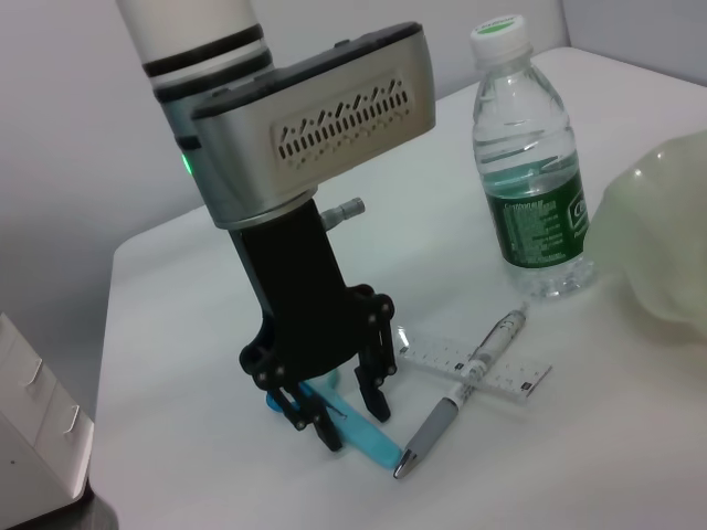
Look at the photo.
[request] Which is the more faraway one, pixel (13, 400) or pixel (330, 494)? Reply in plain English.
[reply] It's pixel (13, 400).
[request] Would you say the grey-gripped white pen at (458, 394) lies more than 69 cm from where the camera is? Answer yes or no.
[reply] no
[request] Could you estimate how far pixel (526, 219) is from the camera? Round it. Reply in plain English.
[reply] Estimated at 41 cm.
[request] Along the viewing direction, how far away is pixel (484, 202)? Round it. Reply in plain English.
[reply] It's about 58 cm away.
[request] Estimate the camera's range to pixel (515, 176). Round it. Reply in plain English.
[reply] Roughly 40 cm from the viewpoint.
